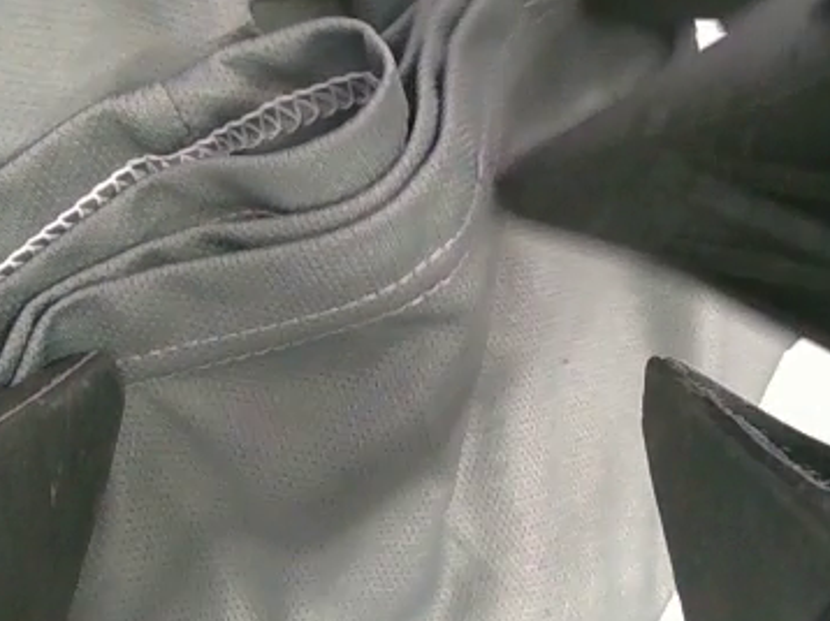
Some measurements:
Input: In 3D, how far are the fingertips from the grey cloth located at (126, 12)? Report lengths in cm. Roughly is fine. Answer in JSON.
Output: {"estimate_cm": 7}
